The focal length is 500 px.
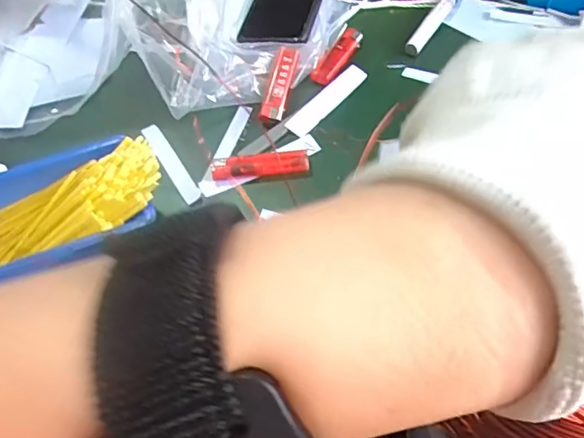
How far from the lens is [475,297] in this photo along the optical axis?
0.077 meters

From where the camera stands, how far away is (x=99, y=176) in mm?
369

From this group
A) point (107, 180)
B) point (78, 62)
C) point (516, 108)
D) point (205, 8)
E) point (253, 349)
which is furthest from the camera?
point (78, 62)

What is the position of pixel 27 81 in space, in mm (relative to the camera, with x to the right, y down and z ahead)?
(-285, -148, 554)

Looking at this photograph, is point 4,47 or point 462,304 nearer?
point 462,304

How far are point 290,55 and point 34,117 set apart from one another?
0.876ft

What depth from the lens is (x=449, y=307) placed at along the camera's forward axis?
77mm

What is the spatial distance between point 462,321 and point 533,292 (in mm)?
12

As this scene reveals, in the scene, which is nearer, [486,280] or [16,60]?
[486,280]

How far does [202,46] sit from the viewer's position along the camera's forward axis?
1.473 feet

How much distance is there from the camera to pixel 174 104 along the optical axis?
459 millimetres

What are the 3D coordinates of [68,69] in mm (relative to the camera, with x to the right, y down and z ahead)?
(-246, -165, 564)

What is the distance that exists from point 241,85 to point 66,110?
180mm

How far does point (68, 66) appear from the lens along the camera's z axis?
0.566 m

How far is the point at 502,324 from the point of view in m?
0.076

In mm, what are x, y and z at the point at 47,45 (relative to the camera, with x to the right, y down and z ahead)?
(-278, -198, 583)

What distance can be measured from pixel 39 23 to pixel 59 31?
0.024 meters

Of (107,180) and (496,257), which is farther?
(107,180)

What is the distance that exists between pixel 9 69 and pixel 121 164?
0.932ft

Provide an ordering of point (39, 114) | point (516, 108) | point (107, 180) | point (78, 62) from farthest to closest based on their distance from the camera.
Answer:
point (78, 62), point (39, 114), point (107, 180), point (516, 108)

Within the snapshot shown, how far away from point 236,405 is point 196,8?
442 mm

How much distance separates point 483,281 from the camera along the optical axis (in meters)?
0.078

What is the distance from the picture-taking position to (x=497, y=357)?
76 millimetres
